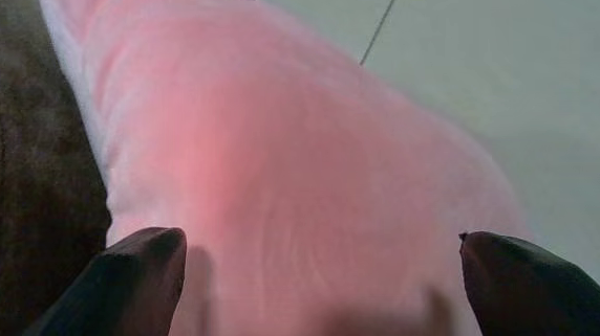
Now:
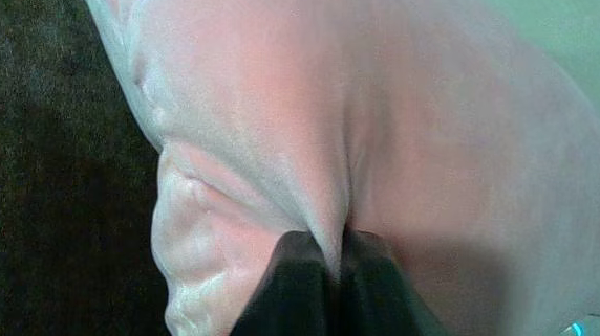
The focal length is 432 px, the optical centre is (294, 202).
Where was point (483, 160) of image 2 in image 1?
[415, 244]
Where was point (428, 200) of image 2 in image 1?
[372, 276]
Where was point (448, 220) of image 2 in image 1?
[388, 293]
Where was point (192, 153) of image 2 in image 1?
moved
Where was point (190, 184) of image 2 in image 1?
moved
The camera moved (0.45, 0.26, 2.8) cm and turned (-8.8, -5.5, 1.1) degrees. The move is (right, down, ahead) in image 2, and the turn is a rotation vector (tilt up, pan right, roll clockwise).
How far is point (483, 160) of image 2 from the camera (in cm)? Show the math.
Same point in image 1: (415, 244)
Lens distortion: small
Without the rotation = (415, 244) rotated by (8.8, 5.5, -1.1) degrees = (461, 175)
Parallax in x = 461 - 483 = -22 px
Pixels from centre = 461 - 294 = 167 px
Depth = (focal length · move right - pixels from centre · move ahead) / parallax = (432 · 0.45 - 167 · 2.8) / (-22) = (194.4 - 467.6) / (-22) = -273.2 / (-22) = 12.4 cm
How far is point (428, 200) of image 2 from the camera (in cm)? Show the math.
Same point in image 1: (372, 276)
Lens distortion: small
Without the rotation = (372, 276) rotated by (8.8, 5.5, -1.1) degrees = (415, 208)
Parallax in x = 415 - 428 = -13 px
Pixels from centre = 415 - 294 = 121 px
Depth = (focal length · move right - pixels from centre · move ahead) / parallax = (432 · 0.45 - 121 · 2.8) / (-13) = (194.4 - 338.8) / (-13) = -144.4 / (-13) = 11.1 cm
